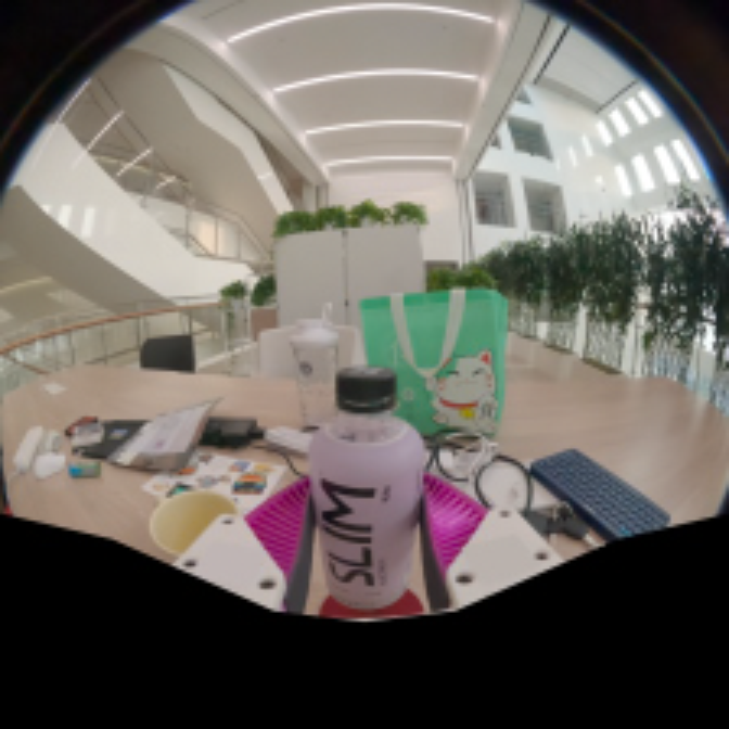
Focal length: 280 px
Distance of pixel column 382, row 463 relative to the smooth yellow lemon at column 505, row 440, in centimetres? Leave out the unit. Smooth yellow lemon not visible.
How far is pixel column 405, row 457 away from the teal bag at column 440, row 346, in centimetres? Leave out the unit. 38.0
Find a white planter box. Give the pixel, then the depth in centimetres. column 349, row 268, 276.1 cm
